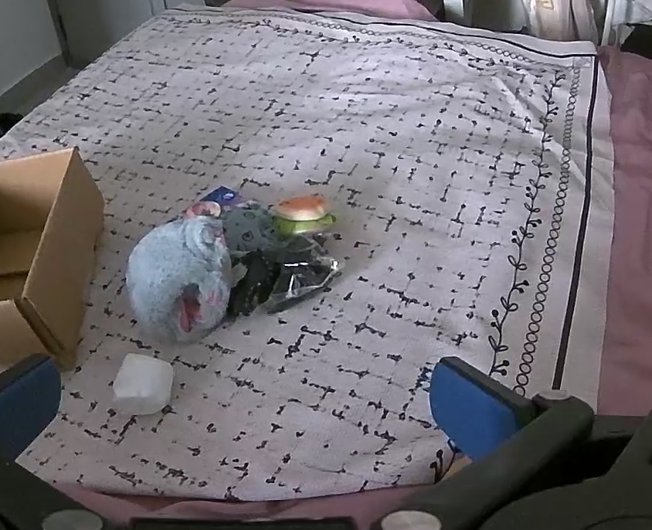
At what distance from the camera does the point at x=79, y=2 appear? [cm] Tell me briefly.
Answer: 167.8 centimeters, roughly.
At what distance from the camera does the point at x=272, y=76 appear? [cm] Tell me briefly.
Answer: 76.6 centimeters, roughly.
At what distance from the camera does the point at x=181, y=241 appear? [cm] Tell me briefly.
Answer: 42.9 centimeters, roughly.
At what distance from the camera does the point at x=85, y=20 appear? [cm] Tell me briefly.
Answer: 171.6 centimeters, roughly.
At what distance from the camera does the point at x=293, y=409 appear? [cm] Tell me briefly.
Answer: 40.5 centimeters, roughly.
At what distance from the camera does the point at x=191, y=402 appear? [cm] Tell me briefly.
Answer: 41.4 centimeters, roughly.
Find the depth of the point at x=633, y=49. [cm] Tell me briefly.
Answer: 108.9 centimeters from the camera.
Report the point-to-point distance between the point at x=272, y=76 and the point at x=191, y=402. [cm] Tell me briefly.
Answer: Somewhere around 50.6 centimeters.
